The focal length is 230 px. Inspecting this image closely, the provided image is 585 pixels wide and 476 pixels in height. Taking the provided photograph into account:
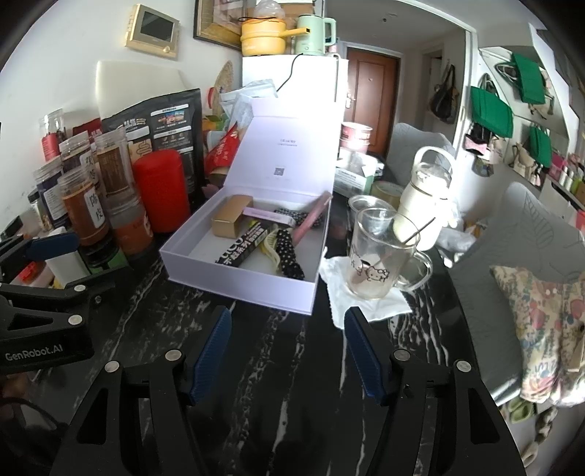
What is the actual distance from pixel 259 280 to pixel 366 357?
0.646ft

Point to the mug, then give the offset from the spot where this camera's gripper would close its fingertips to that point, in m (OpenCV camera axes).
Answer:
[380, 256], offset (0.104, -0.029, 0.110)

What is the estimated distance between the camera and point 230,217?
1.245ft

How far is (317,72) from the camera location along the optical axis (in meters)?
0.79

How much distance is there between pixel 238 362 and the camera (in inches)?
8.94

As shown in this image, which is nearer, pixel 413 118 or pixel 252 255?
pixel 252 255

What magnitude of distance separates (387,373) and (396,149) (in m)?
0.94

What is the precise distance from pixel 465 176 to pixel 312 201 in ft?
6.36

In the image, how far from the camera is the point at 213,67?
70.2cm

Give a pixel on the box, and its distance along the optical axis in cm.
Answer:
(238, 278), 27.0 cm

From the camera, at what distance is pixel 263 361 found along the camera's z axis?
0.752 ft

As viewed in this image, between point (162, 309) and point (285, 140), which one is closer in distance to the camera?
point (162, 309)

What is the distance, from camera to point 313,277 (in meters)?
0.33

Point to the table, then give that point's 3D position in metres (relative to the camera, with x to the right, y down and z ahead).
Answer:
(285, 366), at (-0.002, 0.129, 0.226)

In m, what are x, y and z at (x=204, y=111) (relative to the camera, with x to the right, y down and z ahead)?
(-0.265, -0.442, 0.589)

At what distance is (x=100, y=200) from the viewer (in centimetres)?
27.0

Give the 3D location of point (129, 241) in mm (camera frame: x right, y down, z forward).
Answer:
(-271, -14, 317)

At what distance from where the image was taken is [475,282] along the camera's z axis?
1.282 feet

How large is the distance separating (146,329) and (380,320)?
31.4cm

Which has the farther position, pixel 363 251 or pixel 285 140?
pixel 285 140
